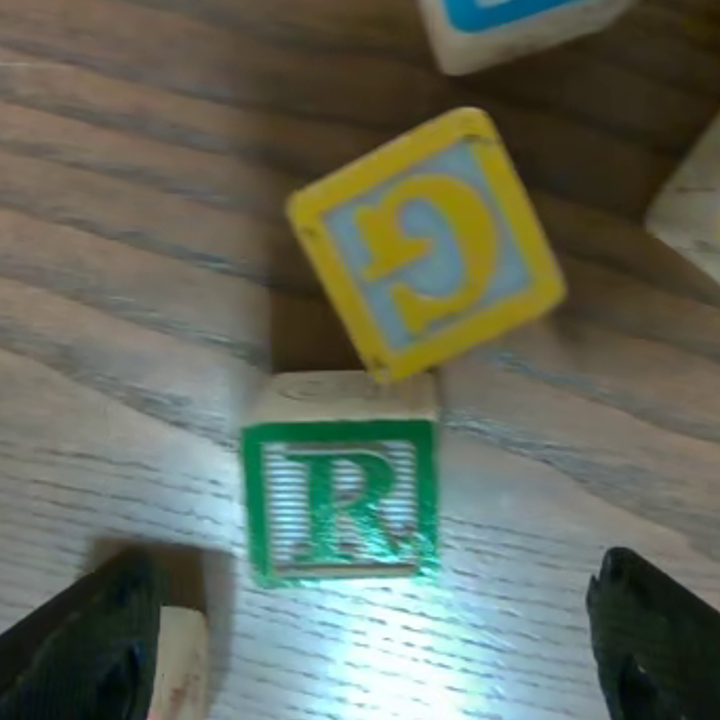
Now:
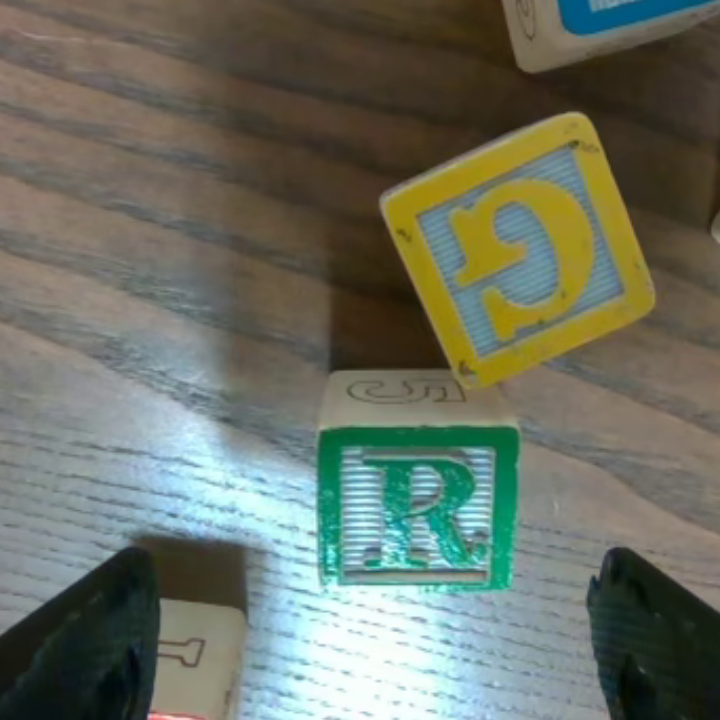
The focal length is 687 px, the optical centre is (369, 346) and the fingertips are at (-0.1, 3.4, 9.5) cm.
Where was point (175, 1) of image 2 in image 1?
[110, 23]
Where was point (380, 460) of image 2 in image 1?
[302, 455]
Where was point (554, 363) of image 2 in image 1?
[491, 360]
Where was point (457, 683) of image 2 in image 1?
[420, 686]
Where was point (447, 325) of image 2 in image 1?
[358, 320]
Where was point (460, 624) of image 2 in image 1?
[417, 625]
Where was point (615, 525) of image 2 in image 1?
[568, 522]
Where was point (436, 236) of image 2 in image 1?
[343, 233]
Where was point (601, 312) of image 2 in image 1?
[509, 303]
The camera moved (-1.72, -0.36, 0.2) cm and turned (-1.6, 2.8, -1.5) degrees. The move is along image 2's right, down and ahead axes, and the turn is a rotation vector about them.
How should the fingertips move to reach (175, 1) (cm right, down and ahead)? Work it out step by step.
Match in image 1: (110, 23)
Lens distortion: small
Corrected for the turn = (110, 23) rotated by (1.6, -2.8, 1.5) degrees = (76, -15)
Shift in x = 76 - 175 = -99 px
Pixels from centre = 76 - 369 = -293 px
Depth = (focal length * move right - pixels from centre * move ahead) / shift = (687 * (-1.72) - (-293) * 0.2) / (-99) = (-1181.64 - (-58.6)) / (-99) = -1123.04 / (-99) = 11.3 cm
Right of the camera = (x - centre x) * depth / focal length = (175 - 369) * 11.3 / 687 = -3.2 cm
Down from the camera = (y - centre y) * depth / focal length = (1 - 346) * 11.3 / 687 = -5.7 cm
Offset = (right, down, depth) - fingertips = (-3.2, -5.7, 11.3) - (-0.1, 3.4, 9.5) = (-3.1, -9.1, 1.8) cm
Between the fingers? no
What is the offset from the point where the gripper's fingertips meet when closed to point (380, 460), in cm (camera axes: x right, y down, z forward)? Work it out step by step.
Match in image 1: (302, 455)
Lens distortion: small
Corrected for the turn = (302, 455) rotated by (1.6, -2.8, 1.5) degrees = (266, 434)
Shift in x = 266 - 380 = -114 px
Pixels from centre = 266 - 369 = -103 px
Depth = (focal length * move right - pixels from centre * move ahead) / shift = (687 * (-1.72) - (-103) * 0.2) / (-114) = (-1181.64 - (-20.6)) / (-114) = -1161.04 / (-114) = 10.2 cm
Right of the camera = (x - centre x) * depth / focal length = (380 - 369) * 10.2 / 687 = 0.2 cm
Down from the camera = (y - centre y) * depth / focal length = (460 - 346) * 10.2 / 687 = 1.7 cm
Offset = (right, down, depth) - fingertips = (0.2, 1.7, 10.2) - (-0.1, 3.4, 9.5) = (0.3, -1.7, 0.7) cm
Between the fingers? maybe
